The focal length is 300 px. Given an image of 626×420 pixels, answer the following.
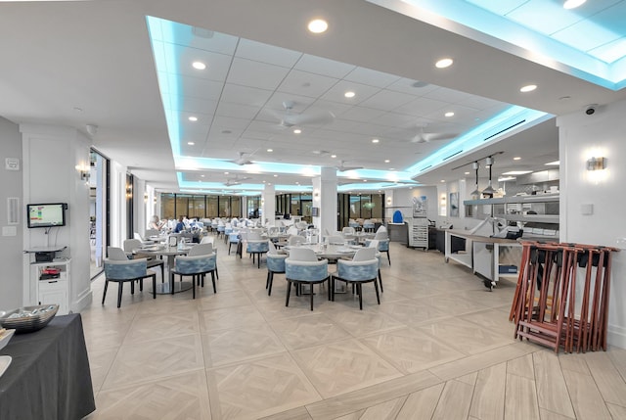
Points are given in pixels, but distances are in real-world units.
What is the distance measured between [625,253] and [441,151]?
6251mm

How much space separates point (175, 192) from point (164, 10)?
78.8 ft

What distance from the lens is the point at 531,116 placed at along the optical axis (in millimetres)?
5117

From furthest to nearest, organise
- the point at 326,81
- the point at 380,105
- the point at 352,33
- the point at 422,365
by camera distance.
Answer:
the point at 380,105 > the point at 326,81 > the point at 422,365 > the point at 352,33

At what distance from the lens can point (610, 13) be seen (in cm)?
267

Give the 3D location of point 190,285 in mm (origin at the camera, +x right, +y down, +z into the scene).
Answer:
(-2510, 1540, 6219)

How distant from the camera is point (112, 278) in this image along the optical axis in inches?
193

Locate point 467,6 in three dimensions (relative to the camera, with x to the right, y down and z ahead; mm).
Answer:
(1269, -1677, 2506)

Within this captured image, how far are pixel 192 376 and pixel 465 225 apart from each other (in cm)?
1149

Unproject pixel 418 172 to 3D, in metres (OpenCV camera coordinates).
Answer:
(4.11, -1.45, 11.88)

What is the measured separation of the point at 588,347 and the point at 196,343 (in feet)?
14.4

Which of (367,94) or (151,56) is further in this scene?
(367,94)

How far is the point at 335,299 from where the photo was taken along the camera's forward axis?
5.29m

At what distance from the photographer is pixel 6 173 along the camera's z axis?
437 cm

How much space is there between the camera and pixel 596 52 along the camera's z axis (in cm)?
319

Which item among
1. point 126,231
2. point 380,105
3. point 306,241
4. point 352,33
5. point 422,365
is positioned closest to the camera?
point 352,33

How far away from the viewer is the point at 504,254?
6113 millimetres

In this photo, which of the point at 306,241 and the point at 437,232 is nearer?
the point at 306,241

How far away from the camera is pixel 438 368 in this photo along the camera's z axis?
2.93m

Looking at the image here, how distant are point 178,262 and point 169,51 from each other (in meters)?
3.36

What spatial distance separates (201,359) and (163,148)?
477 centimetres

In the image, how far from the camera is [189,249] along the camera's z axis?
5.64 metres

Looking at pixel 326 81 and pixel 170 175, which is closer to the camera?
pixel 326 81
